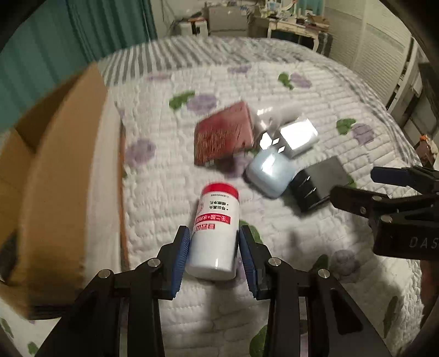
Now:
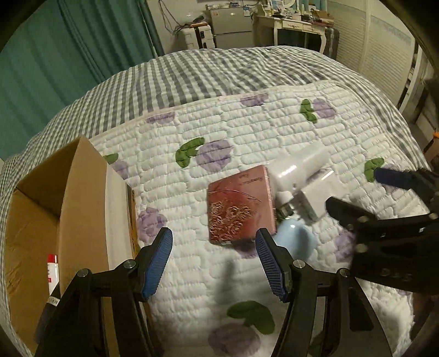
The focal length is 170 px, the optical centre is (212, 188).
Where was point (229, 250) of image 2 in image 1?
[212, 171]
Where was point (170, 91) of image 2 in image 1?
[168, 61]
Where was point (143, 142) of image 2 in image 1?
[141, 94]
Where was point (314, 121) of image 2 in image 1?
[291, 88]
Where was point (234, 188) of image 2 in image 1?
[219, 119]
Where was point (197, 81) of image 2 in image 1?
[192, 56]
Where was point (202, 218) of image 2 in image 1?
[188, 147]
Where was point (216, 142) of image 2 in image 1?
[205, 95]
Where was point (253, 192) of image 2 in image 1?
[234, 120]
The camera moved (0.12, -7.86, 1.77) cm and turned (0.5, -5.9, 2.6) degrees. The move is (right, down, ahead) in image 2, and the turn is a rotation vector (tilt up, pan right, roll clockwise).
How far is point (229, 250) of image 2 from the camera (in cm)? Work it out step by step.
Same point in image 1: (212, 171)
Lens distortion: small
Corrected for the turn = (212, 171) rotated by (-0.5, 5.9, -2.6) degrees = (229, 172)
Disparity in y = 172 − 250 = -78 px
Pixels from centre = 172 − 188 = -16 px
Depth = (focal length × move down − pixels from centre × move ahead) / disparity = (170 × (-7.86) − (-16) × 1.77) / (-78) = (-1336.2 − (-28.32)) / (-78) = -1307.88 / (-78) = 16.8 cm
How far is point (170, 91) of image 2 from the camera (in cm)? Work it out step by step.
Same point in image 1: (168, 61)
Lens distortion: too large to triangulate
Depth by eye ≈ 24.5 cm
